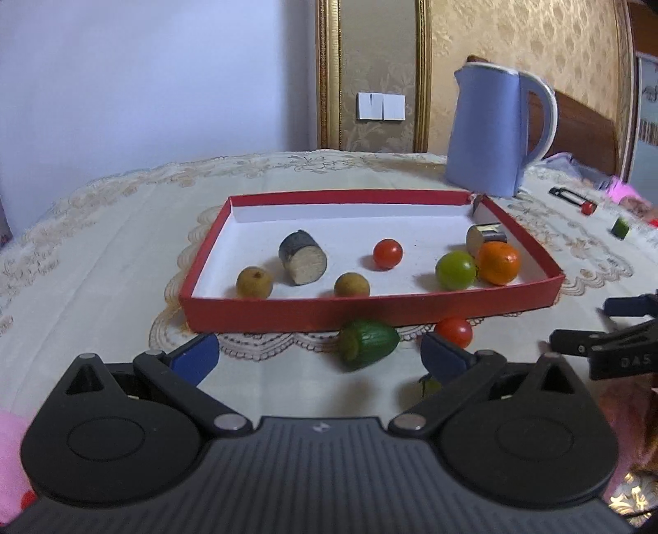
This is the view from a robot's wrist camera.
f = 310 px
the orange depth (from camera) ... 9.2 inches
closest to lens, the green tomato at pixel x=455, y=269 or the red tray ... the green tomato
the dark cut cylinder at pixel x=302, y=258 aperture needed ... 1.3 inches
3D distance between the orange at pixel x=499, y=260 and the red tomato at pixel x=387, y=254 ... 3.9 inches
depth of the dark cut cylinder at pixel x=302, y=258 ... 9.3 inches
